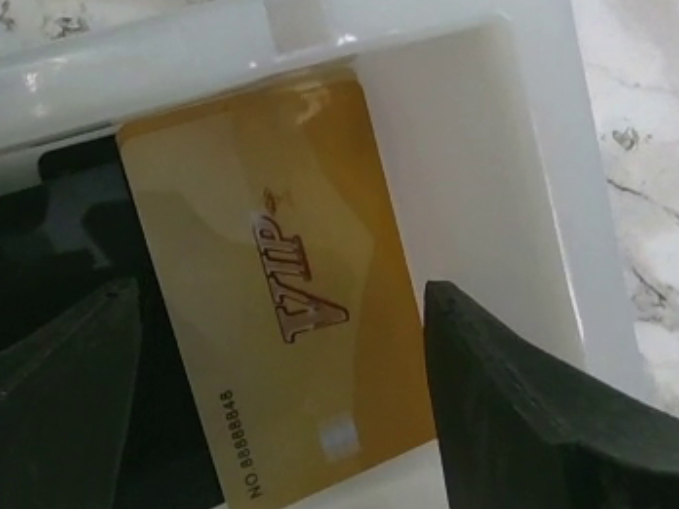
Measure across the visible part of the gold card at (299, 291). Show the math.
True span ≈ 5.7 cm
Edges: (174, 327), (405, 261)
Span in the image = sqrt((405 - 174)^2 + (327 - 261)^2) = 240 px
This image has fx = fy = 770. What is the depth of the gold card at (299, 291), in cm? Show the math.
Depth = focal length * true span / span in the image = 770 * 5.7 / 240 = 18.3 cm
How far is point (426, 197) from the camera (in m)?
0.192
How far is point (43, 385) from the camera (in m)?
0.098
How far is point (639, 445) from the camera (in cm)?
7.3
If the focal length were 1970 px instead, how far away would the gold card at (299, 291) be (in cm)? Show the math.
Depth = focal length * true span / span in the image = 1970 * 5.7 / 240 = 46.8 cm
